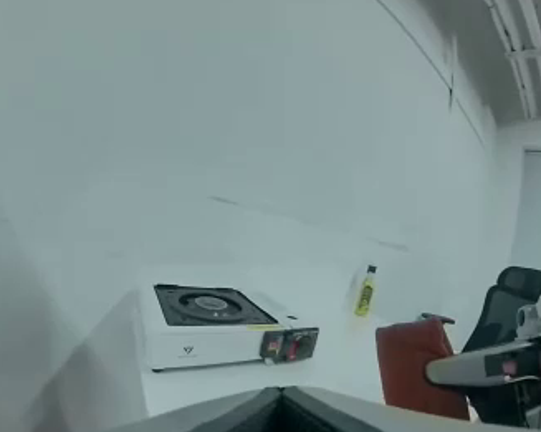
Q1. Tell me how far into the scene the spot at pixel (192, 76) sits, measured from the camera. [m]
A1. 0.605 m

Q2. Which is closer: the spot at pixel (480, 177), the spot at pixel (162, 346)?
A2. the spot at pixel (162, 346)

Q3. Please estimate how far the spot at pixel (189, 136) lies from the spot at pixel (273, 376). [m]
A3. 0.572 m

